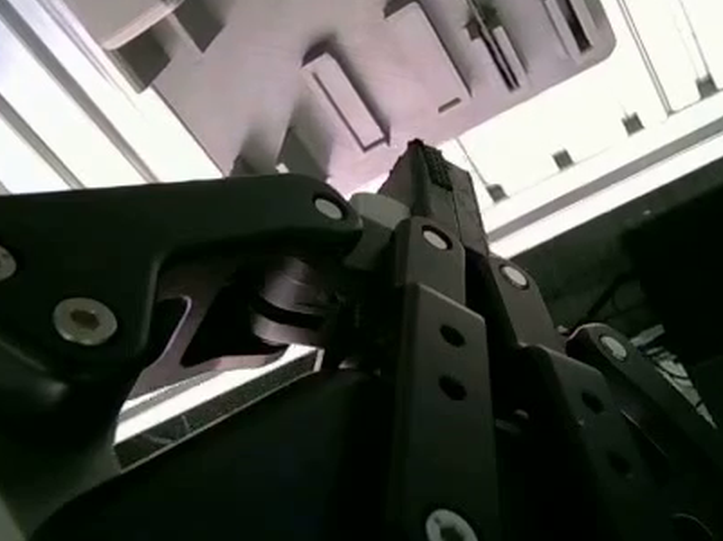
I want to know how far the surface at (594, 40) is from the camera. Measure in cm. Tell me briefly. Depth: 31.3 centimetres.
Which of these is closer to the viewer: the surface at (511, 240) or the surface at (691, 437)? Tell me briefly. Pretty sure it's the surface at (691, 437).
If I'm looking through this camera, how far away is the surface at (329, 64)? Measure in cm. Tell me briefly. Maybe 33.6 centimetres.
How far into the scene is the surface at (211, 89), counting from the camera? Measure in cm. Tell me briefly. Looks like 35.8 centimetres.
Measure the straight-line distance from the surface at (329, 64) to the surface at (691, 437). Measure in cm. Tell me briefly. Somewhere around 27.1 centimetres.
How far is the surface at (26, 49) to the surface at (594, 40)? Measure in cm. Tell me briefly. Roughly 27.7 centimetres in a straight line.
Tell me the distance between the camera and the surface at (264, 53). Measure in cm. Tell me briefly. It's roughly 34.5 centimetres from the lens.
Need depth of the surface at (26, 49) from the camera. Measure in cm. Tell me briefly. Roughly 35.6 centimetres.
